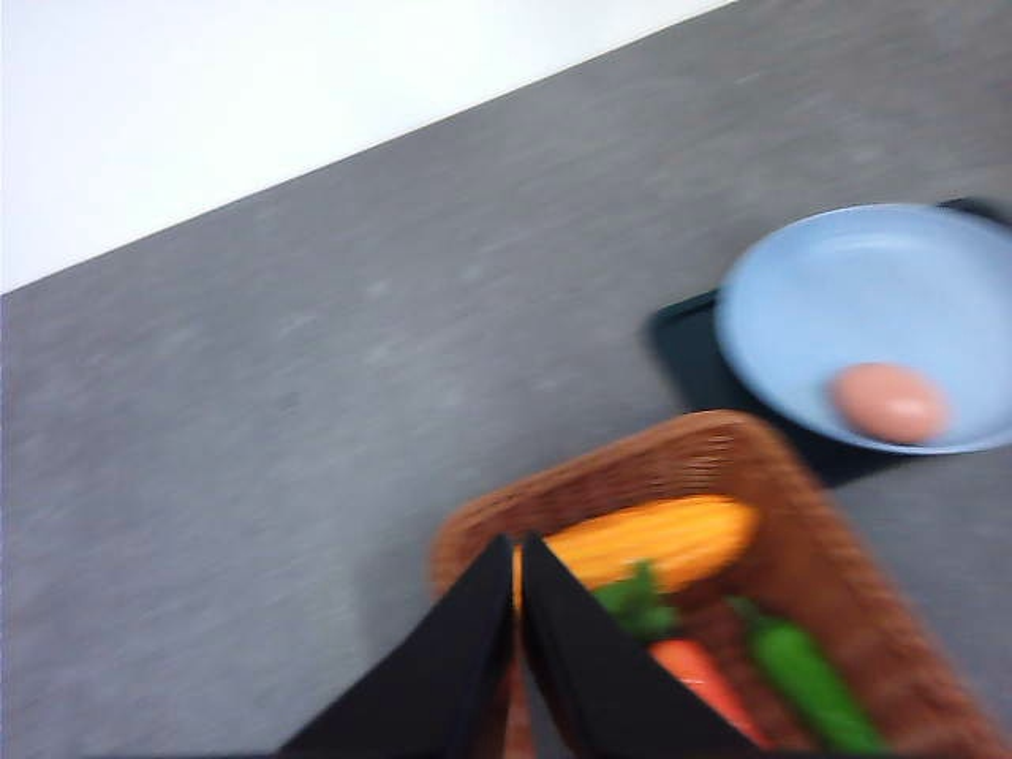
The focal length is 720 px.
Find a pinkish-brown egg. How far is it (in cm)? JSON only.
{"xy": [891, 402], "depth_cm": 41.8}
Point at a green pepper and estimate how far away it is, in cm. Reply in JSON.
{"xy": [785, 652], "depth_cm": 33.8}
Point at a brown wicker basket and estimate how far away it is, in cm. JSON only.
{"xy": [807, 568], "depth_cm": 36.5}
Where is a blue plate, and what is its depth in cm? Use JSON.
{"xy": [905, 285], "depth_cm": 50.6}
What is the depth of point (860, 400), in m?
0.428
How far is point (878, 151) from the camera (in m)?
0.602
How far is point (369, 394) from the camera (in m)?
0.549
